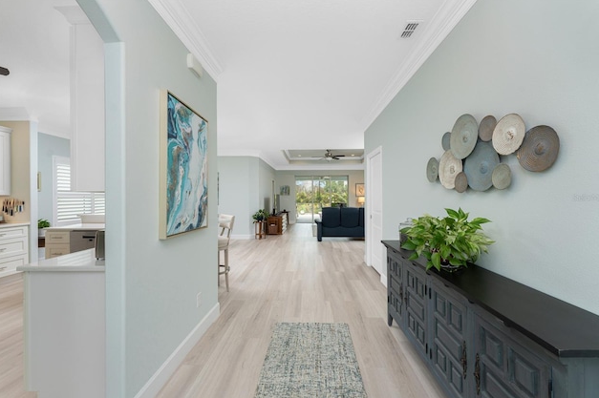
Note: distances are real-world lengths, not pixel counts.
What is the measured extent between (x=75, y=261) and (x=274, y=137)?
5.07 meters

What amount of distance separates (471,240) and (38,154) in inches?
265

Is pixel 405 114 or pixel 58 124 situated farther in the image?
pixel 58 124

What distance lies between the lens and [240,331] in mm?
2518

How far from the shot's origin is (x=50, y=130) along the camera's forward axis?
4.96 m

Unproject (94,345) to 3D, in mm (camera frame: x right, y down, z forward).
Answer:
(-1171, 839, 1520)

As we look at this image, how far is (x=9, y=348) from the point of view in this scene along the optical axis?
2.23 meters

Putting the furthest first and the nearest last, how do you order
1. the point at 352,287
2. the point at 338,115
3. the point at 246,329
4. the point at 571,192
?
the point at 338,115 > the point at 352,287 > the point at 246,329 > the point at 571,192

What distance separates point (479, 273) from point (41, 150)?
22.4 ft

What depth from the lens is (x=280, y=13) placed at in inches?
80.5

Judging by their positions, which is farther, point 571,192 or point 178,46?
point 178,46

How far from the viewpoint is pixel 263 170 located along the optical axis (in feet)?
29.9

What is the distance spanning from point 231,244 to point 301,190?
5.79 meters

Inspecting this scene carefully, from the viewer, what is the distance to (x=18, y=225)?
418 centimetres

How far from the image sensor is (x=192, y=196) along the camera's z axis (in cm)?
218

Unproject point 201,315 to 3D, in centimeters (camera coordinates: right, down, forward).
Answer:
(-91, 107, 245)

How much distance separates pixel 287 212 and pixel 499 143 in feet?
33.6

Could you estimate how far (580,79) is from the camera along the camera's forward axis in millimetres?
1095

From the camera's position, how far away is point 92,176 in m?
1.68

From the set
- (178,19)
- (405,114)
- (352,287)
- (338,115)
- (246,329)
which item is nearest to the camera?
(178,19)

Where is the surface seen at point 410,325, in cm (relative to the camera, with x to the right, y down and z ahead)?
(86, 98, 204)

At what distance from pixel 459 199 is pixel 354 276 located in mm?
2599

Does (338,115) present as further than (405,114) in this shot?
Yes
